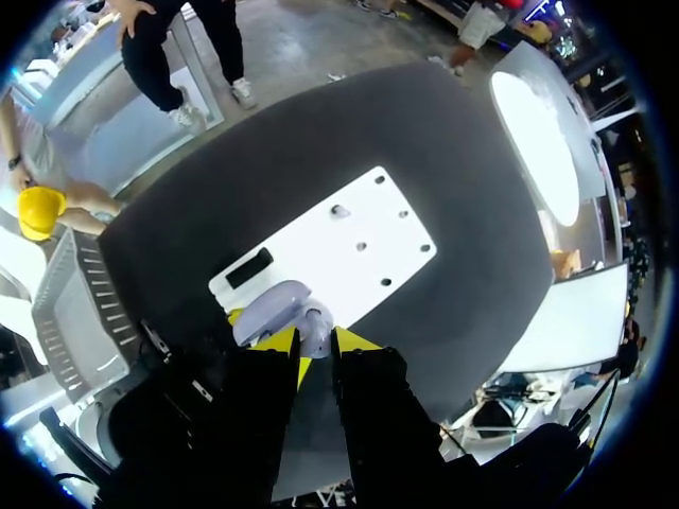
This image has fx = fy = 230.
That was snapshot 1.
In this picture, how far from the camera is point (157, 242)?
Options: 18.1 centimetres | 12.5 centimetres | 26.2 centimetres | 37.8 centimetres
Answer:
26.2 centimetres
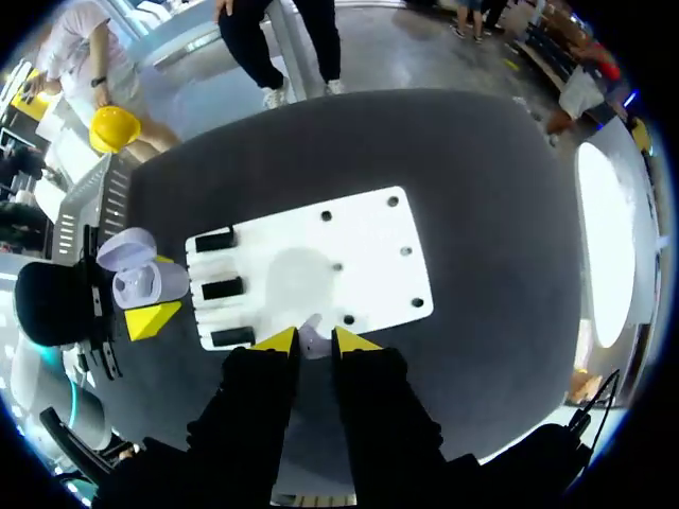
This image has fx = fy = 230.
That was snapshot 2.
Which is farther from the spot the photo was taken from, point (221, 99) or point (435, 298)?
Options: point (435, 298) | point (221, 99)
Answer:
point (221, 99)
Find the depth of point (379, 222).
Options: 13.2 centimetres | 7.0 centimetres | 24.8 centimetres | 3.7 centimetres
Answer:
24.8 centimetres
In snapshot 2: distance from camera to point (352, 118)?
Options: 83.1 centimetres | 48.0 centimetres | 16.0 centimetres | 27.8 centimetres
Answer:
27.8 centimetres
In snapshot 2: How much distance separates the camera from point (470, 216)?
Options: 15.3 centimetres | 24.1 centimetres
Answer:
24.1 centimetres
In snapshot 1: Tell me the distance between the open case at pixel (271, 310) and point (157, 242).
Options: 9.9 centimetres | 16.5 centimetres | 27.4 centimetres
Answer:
27.4 centimetres
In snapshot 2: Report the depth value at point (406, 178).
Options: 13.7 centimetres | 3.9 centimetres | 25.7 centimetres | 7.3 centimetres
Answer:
25.7 centimetres
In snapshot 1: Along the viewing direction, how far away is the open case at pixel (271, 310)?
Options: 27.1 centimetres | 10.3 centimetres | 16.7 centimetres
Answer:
10.3 centimetres
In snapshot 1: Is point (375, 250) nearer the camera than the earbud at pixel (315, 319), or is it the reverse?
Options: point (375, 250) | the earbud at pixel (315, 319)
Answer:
the earbud at pixel (315, 319)
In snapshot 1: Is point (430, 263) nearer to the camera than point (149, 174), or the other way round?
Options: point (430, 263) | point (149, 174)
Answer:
point (430, 263)
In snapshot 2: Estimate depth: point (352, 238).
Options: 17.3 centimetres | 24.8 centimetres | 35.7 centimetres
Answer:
24.8 centimetres
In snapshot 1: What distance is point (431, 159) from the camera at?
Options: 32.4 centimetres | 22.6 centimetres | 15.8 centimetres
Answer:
32.4 centimetres
